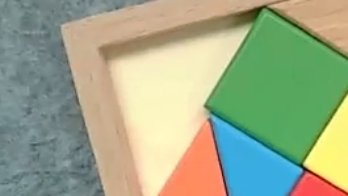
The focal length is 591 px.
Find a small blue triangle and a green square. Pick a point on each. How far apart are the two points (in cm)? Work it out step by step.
Small blue triangle: pixel (250, 180), depth ≈ 18.3 cm
Green square: pixel (284, 83), depth ≈ 17.9 cm
Difference across the image ≈ 3.1 cm
Depth difference = 18.3 − 17.9 = 0.4 cm
Distance = √(difference across the image² + depth difference²) = √(3.1² + 0.4²) = 3.1 cm
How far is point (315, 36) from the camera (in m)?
0.177
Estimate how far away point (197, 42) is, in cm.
18.6
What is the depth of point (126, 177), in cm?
18.6
